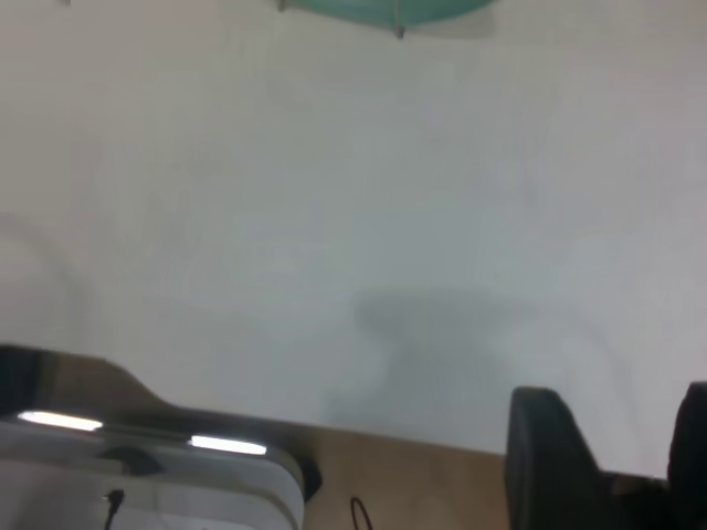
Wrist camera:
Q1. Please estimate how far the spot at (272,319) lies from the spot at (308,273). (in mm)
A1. 41 mm

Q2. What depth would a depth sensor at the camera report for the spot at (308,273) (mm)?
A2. 468 mm

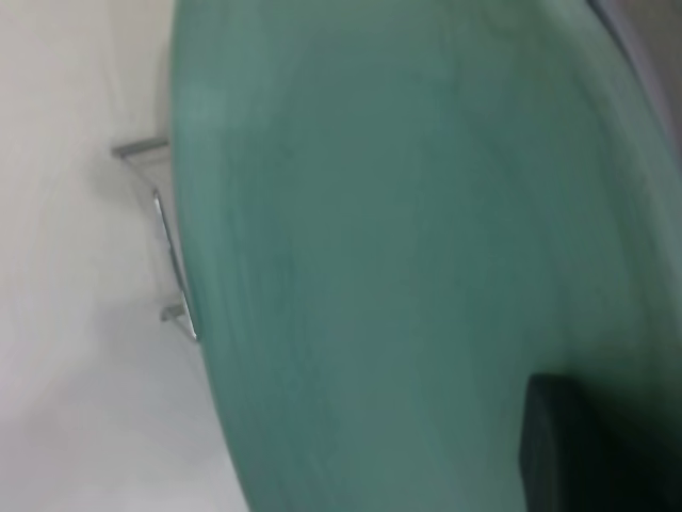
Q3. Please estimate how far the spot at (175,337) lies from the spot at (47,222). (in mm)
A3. 88 mm

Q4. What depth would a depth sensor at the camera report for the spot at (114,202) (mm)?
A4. 335 mm

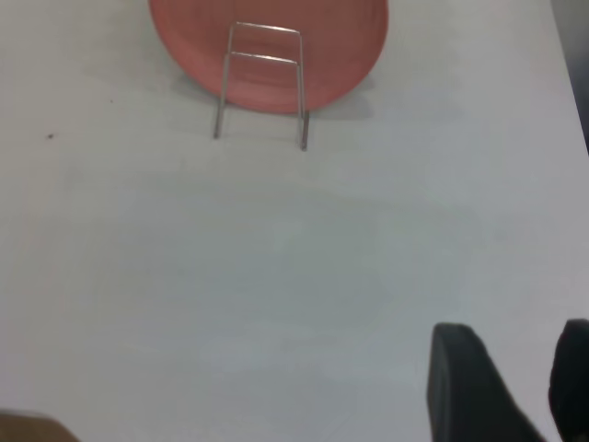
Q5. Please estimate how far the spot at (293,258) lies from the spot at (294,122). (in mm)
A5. 153 mm

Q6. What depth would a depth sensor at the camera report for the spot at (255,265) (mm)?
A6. 468 mm

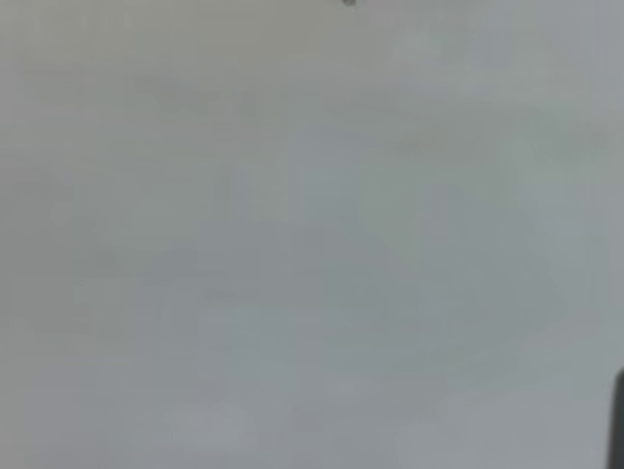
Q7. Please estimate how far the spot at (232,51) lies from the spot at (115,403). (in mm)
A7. 166 mm

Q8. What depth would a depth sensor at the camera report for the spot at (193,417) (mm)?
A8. 435 mm

